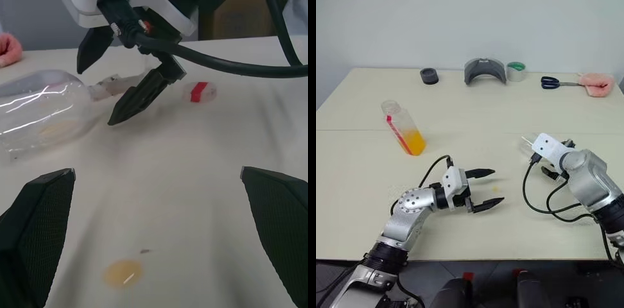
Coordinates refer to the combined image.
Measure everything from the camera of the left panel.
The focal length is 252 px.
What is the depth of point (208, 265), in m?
0.137
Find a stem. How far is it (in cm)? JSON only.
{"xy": [104, 85], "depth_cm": 30.0}
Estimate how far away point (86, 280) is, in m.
0.138
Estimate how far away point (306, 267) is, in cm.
6.5
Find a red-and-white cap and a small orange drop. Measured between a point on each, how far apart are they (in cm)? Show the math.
Red-and-white cap: at (199, 92), depth ≈ 29.8 cm
Small orange drop: at (122, 272), depth ≈ 14.0 cm
Offset in the image plane ≈ 16.1 cm
Depth offset = 29.8 - 14.0 = 15.8 cm
Total distance = sqrt(offset in the image plane^2 + depth offset^2) = sqrt(16.1^2 + 15.8^2) = 22.6 cm
